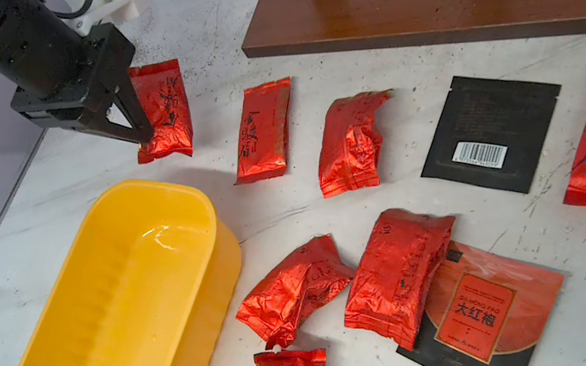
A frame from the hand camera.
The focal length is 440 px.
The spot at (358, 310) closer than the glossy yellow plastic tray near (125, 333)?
Yes.
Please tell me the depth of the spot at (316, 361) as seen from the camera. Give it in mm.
Roughly 316 millimetres.
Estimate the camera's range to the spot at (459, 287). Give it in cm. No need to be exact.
Depth: 31 centimetres.
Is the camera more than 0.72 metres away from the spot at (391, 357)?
No.
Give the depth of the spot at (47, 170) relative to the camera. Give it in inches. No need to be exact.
About 24 inches from the camera.
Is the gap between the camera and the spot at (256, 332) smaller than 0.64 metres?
Yes.
